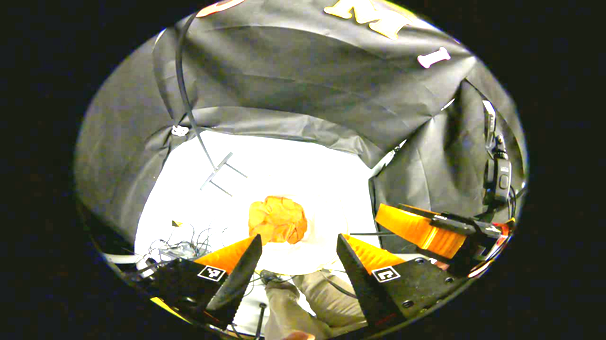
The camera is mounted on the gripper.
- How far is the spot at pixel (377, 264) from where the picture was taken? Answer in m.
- 0.084 meters
